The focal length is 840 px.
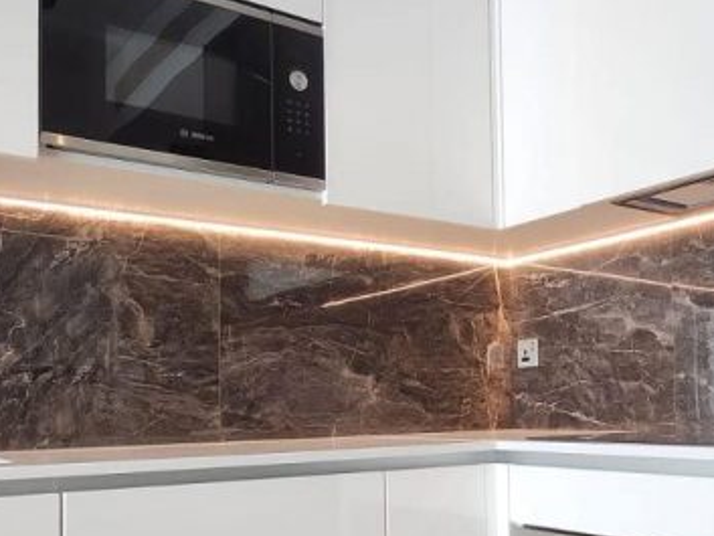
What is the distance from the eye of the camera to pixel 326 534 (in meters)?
1.59

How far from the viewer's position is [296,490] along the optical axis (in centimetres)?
157

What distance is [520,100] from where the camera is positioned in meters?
2.23

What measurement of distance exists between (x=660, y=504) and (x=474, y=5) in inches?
55.5

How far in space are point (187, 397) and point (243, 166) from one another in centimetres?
59

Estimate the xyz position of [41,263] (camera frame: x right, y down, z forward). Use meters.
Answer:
(-0.70, 0.01, 1.97)

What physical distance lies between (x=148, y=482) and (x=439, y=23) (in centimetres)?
139

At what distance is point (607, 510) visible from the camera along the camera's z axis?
5.21 feet

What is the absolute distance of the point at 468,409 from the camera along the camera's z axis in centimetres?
255

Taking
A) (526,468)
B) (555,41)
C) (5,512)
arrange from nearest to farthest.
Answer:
(5,512), (526,468), (555,41)

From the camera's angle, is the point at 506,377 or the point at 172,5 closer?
the point at 172,5

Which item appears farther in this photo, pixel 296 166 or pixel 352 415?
pixel 352 415

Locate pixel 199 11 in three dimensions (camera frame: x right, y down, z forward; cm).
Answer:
(-32, -52, 190)

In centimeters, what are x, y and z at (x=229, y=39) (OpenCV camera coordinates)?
(-26, -48, 192)

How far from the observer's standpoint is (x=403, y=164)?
6.94ft

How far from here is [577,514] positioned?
1.66 metres

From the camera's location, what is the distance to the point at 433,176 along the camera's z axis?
2156mm

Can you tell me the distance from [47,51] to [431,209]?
0.92m

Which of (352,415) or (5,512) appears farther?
(352,415)

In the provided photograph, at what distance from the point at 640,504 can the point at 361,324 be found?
105cm

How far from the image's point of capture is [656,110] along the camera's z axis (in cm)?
180

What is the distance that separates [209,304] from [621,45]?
1152mm

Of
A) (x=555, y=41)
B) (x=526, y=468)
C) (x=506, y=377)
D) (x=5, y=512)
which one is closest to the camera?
(x=5, y=512)
